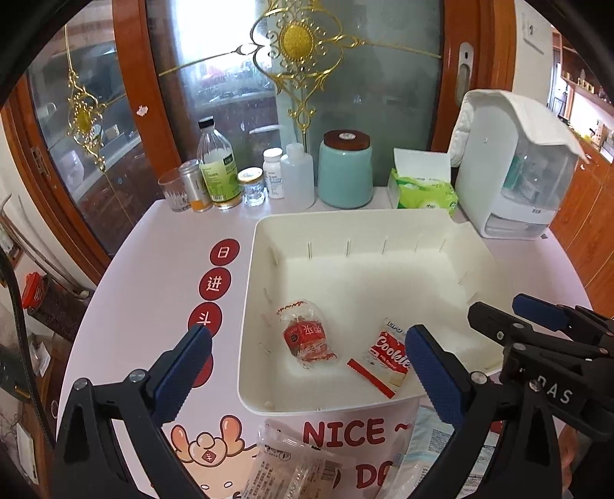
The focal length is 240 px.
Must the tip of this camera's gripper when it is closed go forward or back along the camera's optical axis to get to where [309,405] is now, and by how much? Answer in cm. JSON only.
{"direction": "forward", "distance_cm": 9.7}

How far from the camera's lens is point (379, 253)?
362 millimetres

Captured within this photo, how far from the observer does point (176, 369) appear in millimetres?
72

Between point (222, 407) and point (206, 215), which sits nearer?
point (222, 407)

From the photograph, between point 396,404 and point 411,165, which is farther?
point 411,165

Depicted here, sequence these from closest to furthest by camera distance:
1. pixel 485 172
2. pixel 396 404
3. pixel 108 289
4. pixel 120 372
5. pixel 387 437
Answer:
pixel 387 437 < pixel 396 404 < pixel 120 372 < pixel 485 172 < pixel 108 289

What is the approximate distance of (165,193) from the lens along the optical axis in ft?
1.49

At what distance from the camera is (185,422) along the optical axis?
21.1cm

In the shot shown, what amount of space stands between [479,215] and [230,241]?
1.557ft

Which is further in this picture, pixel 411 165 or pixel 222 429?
pixel 411 165

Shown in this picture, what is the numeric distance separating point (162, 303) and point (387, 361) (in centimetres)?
33.9

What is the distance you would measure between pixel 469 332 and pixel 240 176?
0.49 m

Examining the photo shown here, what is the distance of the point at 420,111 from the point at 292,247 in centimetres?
40.1

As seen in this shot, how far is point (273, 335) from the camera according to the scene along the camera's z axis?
0.28m

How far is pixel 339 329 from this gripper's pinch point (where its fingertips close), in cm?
17.3

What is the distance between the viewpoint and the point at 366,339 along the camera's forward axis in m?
0.28

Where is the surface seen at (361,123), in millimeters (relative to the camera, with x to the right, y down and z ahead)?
(116, -286, 425)

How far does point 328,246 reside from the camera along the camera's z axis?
0.35 metres

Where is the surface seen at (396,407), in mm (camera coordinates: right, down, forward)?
(104, 169, 218)

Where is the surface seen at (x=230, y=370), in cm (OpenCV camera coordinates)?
(-9.3, 13.7, 26.0)

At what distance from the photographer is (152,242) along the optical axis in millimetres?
427

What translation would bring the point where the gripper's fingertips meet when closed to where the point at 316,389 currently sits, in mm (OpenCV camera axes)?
(13, 112, 110)

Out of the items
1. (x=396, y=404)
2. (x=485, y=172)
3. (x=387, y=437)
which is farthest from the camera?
(x=485, y=172)

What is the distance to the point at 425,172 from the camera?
39.3cm

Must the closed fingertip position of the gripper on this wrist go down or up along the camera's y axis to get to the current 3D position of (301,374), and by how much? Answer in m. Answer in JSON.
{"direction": "down", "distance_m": 0.099}

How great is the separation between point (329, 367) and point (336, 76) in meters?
0.49

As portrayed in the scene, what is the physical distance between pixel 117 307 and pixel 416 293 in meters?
0.51
